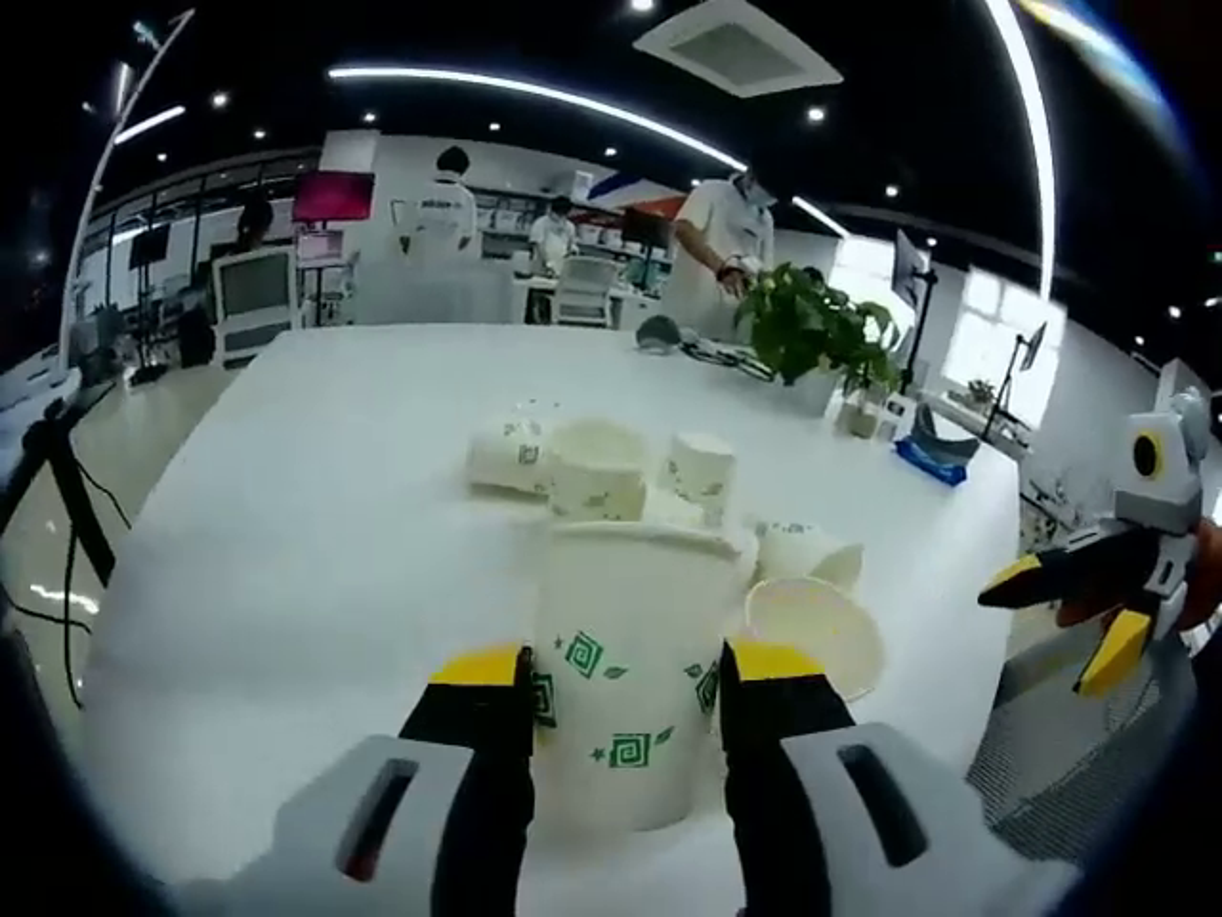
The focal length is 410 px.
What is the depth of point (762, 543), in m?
0.270
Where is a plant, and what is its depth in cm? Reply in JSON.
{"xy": [808, 325], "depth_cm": 68.9}
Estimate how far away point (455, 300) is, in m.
0.943
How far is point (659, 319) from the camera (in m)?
1.046
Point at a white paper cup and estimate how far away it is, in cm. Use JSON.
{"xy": [506, 453], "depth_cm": 31.0}
